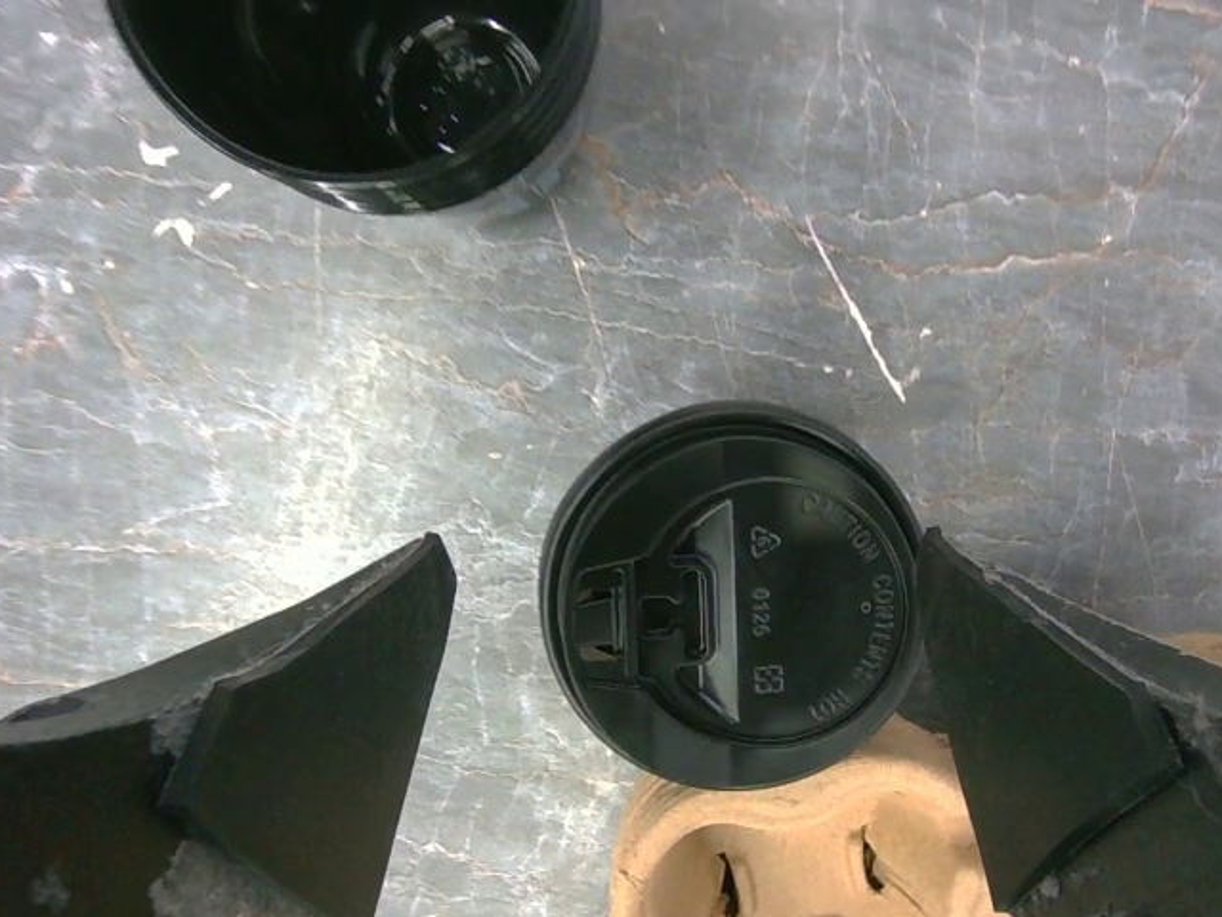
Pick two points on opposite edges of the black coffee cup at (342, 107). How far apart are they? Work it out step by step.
Physical size ~ 7.6 cm
Opposite edges: (170, 107), (581, 107)
Size in pixels = 581 - 170 = 411 px
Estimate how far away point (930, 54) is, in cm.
26.8
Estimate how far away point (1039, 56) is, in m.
0.27
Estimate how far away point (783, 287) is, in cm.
27.4
